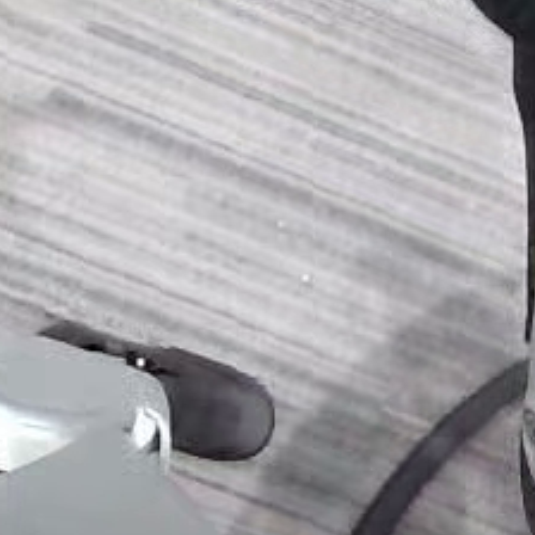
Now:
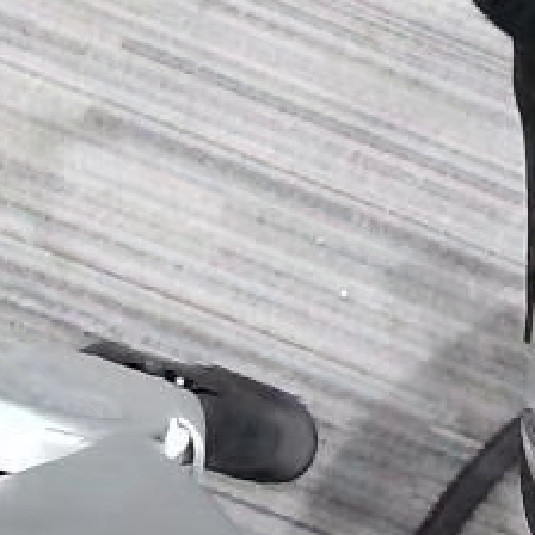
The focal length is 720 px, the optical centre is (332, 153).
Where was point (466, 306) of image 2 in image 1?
[421, 292]
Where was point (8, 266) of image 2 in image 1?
out of view
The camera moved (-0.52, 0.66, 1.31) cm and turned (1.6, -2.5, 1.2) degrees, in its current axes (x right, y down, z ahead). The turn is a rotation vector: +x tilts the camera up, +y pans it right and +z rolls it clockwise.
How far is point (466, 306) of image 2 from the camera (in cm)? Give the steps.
Match in image 1: (421, 292)
Lens distortion: small
Without the rotation = (421, 292) rotated by (-1.6, 2.5, -1.2) degrees = (457, 312)
Shift in x = 457 − 466 = -9 px, too small to triangulate
Depth by eye ≈ 56.7 cm
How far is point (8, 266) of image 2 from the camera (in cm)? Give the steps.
Match in image 1: out of view, so can't triangulate
Depth by eye ≈ 53.9 cm
